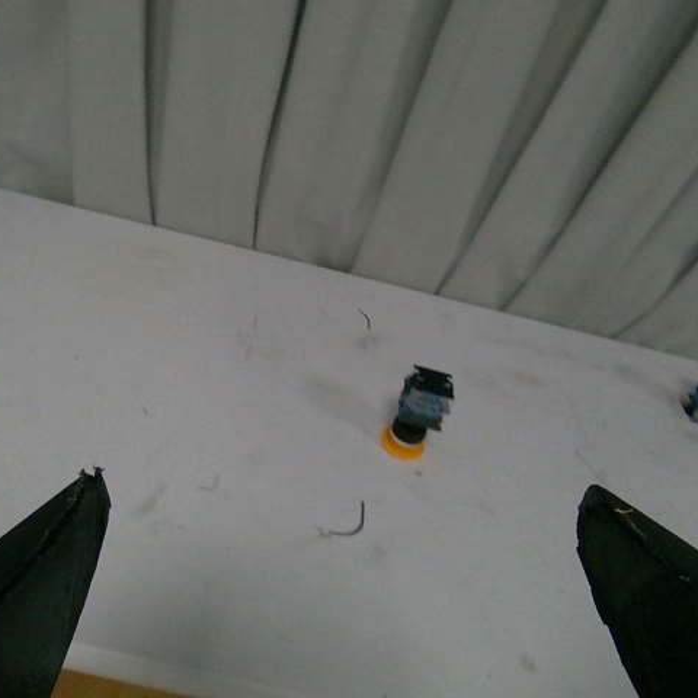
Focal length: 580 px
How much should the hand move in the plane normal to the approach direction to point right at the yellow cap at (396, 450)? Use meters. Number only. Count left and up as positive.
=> [-0.086, -0.240]
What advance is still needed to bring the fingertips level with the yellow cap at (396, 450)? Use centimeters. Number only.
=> 30.4
